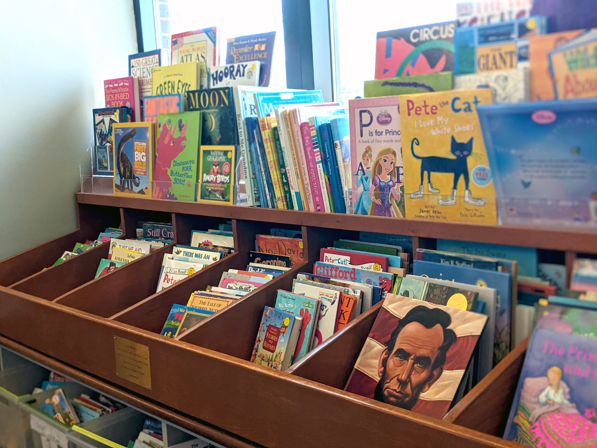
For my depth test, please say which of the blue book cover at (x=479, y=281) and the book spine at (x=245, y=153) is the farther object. book spine
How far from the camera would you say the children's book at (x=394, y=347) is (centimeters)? 157.9
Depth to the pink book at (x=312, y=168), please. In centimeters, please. 185.0
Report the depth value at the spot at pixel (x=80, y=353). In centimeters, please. 193.8
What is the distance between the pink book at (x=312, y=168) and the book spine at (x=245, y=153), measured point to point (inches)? 9.9
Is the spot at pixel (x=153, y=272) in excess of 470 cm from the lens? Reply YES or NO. NO
